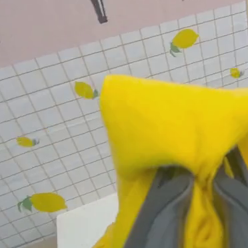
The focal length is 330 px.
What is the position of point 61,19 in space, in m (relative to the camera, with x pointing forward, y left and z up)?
(0.746, 0.133, 0.231)

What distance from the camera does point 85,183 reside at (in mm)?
991

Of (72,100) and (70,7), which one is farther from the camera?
(72,100)

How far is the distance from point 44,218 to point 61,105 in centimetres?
37.4

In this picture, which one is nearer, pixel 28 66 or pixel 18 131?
pixel 28 66

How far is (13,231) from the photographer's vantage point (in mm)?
1022

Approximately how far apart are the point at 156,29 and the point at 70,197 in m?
0.545

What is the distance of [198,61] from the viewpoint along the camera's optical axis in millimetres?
865

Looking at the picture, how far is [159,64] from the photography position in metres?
0.848

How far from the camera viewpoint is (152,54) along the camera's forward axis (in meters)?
0.831

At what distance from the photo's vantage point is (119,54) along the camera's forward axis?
81.4 cm

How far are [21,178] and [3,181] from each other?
4.3 centimetres

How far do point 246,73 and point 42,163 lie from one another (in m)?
0.626

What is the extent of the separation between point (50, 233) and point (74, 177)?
0.220 m

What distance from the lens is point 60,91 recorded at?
0.830 meters

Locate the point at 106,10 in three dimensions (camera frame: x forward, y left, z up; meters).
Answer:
(0.755, 0.037, 0.260)

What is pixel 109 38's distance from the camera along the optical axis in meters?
0.789

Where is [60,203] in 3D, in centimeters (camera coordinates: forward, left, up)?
(100.6, 17.9, -22.8)

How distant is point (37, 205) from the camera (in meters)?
0.994

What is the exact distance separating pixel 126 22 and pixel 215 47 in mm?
253

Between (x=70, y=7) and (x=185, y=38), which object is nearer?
(x=70, y=7)
